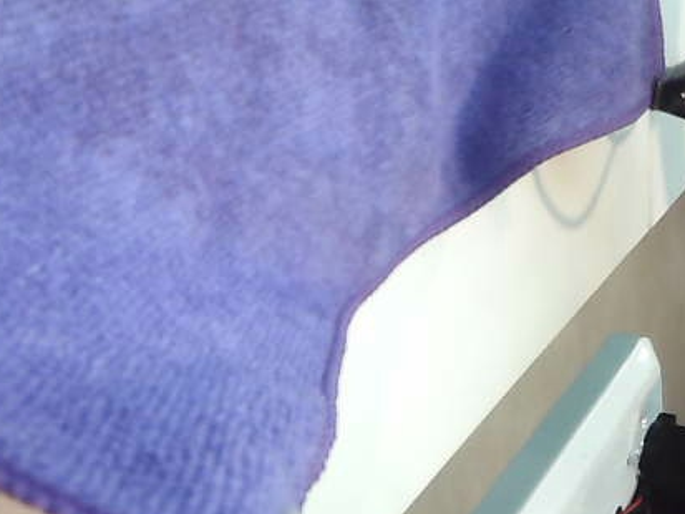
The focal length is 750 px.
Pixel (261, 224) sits 16.9 cm from the camera.
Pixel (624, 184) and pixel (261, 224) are 29.4 cm apart.
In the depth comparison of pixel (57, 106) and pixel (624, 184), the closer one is pixel (57, 106).
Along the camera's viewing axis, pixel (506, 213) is 29.7 cm out.
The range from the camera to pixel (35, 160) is 12.5 cm.
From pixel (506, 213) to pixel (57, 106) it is 20.3 cm.
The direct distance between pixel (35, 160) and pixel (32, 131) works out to 0.5 cm.
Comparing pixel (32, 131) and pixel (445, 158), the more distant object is pixel (445, 158).
